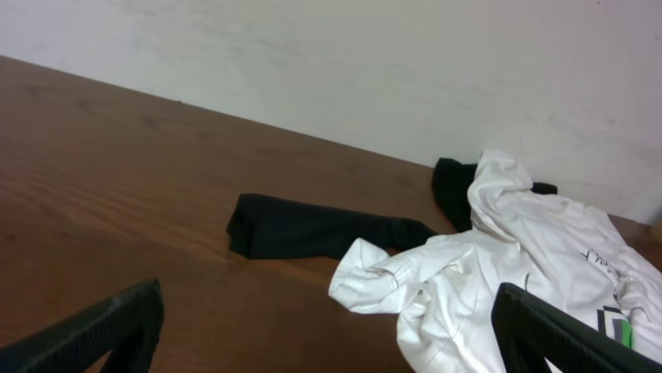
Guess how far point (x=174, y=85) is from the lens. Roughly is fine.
0.61 metres
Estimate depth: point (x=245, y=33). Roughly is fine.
0.55 metres
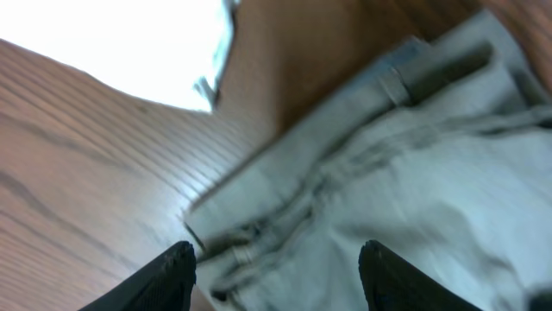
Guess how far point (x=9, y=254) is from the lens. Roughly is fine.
0.22 metres
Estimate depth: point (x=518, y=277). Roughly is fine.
0.23 metres
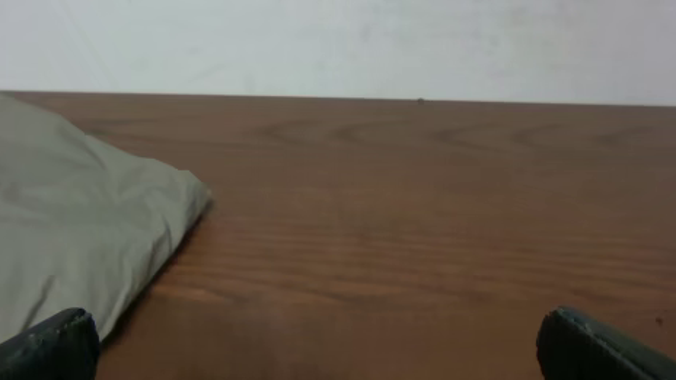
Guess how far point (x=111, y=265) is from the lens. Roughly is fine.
0.28 metres
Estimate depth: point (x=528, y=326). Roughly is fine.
0.32 metres
